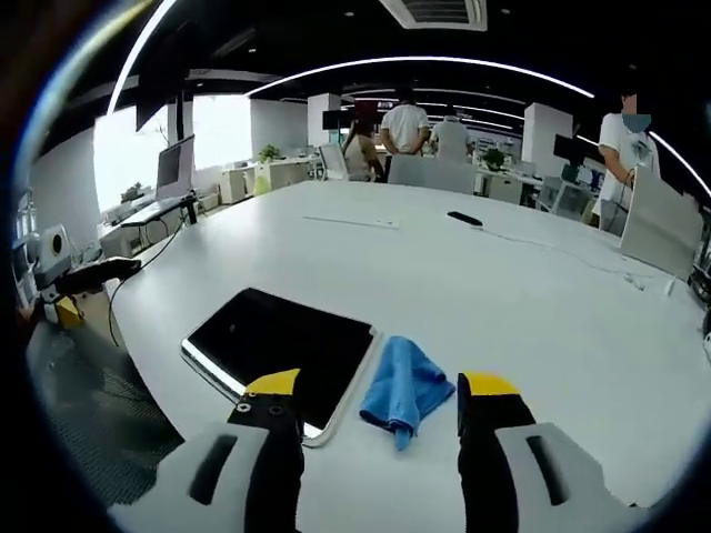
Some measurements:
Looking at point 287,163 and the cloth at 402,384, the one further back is point 287,163.
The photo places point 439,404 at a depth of 18 cm.
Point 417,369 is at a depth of 20 cm.
